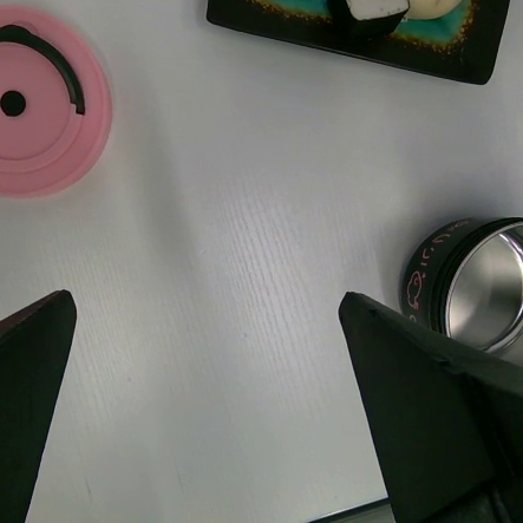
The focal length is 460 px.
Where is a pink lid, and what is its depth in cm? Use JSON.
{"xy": [11, 95], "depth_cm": 29.6}
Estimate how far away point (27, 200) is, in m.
0.319
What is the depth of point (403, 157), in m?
0.345
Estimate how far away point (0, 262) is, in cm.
32.1
